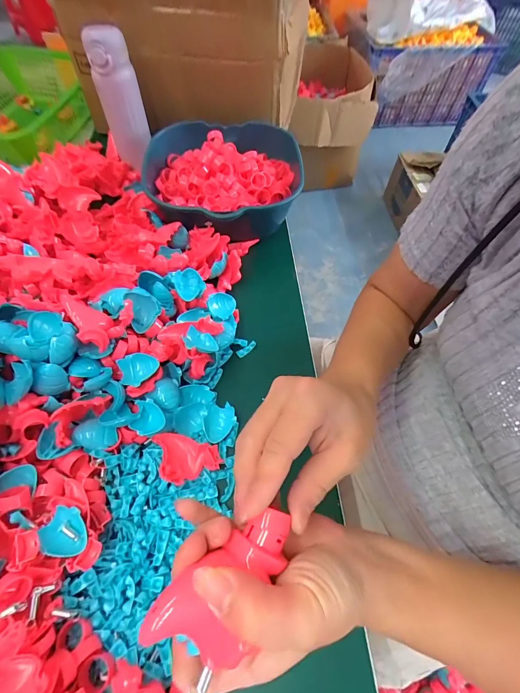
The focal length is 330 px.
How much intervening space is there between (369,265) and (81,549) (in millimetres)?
1540

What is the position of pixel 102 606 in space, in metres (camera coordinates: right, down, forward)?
(-0.143, 0.235, 0.297)

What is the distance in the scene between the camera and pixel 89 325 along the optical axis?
14.06 inches

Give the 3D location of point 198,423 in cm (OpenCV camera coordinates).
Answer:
(-7.4, 9.2, 39.3)

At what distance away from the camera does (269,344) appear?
1.619 feet

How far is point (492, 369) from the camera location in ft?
0.817

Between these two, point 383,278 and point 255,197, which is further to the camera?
point 255,197

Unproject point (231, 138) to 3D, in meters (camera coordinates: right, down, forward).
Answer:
(-0.053, -0.389, 0.615)

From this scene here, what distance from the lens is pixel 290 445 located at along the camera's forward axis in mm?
188

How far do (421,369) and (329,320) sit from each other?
1.065m

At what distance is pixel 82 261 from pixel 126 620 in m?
0.394

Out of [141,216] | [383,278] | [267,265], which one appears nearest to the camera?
[383,278]

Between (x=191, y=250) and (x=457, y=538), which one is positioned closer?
(x=457, y=538)

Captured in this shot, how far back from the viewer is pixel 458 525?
1.053 feet

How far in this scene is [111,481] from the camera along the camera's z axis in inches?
14.34

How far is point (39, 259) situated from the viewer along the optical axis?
0.405 metres

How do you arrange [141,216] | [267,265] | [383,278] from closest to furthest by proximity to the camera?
[383,278]
[141,216]
[267,265]

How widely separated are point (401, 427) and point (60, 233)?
1.810 feet

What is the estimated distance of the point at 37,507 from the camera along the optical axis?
32.2 cm

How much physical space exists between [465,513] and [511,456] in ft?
0.341

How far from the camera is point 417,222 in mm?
310

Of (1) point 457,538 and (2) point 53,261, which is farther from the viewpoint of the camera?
(2) point 53,261

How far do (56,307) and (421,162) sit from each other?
1829mm
